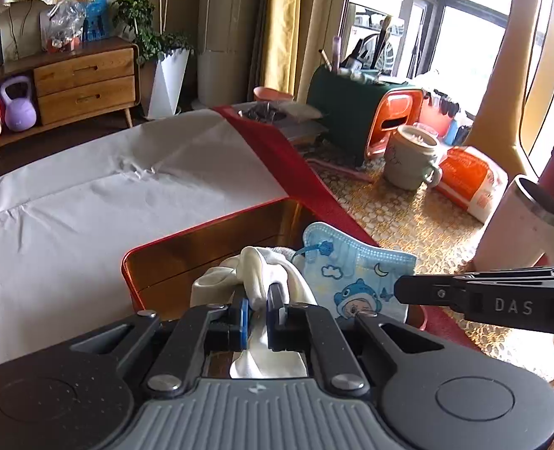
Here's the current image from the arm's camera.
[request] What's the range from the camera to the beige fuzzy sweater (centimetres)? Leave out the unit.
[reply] Can't see any beige fuzzy sweater
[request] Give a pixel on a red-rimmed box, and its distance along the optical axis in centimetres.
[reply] <175, 238>, 24.9 cm
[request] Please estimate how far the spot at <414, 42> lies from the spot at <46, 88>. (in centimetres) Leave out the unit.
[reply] 261.7
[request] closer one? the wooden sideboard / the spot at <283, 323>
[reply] spot at <283, 323>
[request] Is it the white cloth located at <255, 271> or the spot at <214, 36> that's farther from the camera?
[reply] spot at <214, 36>
